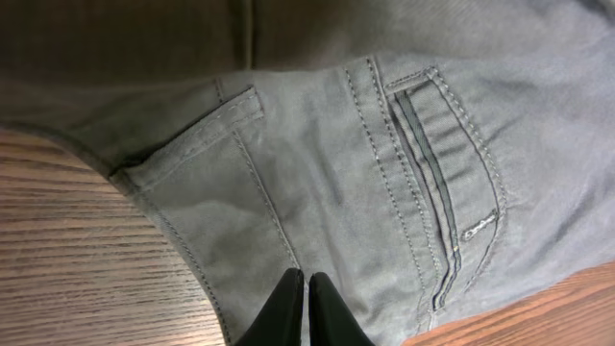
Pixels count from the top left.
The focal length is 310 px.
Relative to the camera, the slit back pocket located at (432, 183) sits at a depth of 0.16 m.
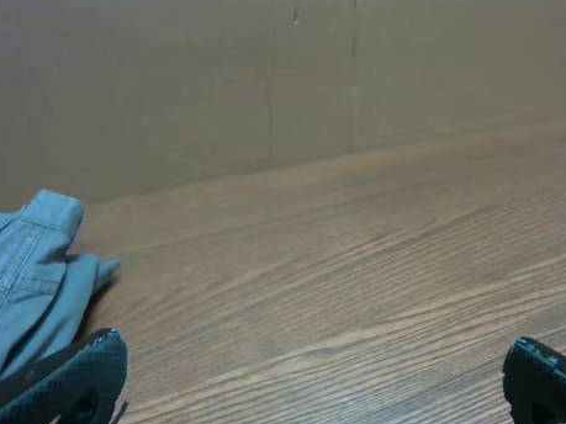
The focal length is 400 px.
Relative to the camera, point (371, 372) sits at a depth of 0.30 m.
